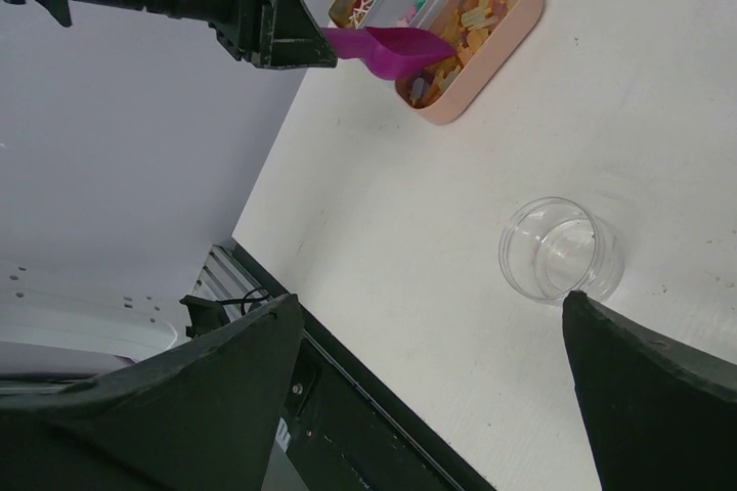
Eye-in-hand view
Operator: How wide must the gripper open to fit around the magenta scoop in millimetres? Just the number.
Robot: 50
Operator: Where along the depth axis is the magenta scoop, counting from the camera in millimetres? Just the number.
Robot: 448
